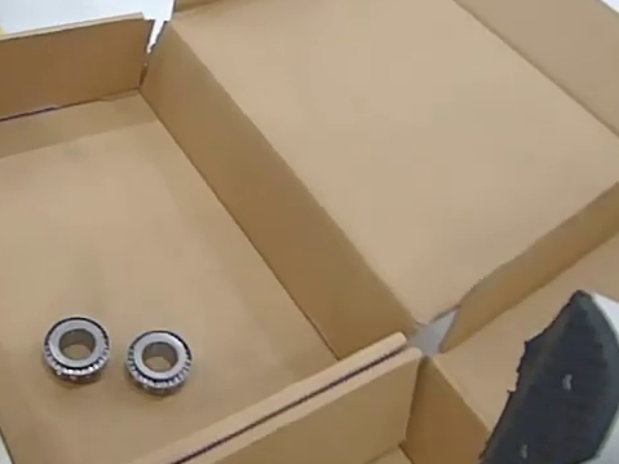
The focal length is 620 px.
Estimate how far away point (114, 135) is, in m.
0.474
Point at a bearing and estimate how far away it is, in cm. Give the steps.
Position in the image: (75, 345)
Edges: (76, 317), (76, 383)
Apparent size = 383 - 317 = 66 px
Actual size: about 3.9 cm
Depth = focal length * actual size / apparent size = 620 * 3.9 / 66 = 36.6 cm
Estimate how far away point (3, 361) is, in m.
0.353
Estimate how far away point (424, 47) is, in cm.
45.2
